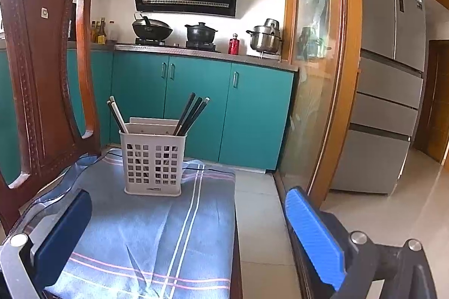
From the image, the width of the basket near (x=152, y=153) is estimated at 0.13 metres.
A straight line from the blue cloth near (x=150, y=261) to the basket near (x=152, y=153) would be 0.23 metres long.
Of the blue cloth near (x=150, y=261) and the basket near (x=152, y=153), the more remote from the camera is the basket.
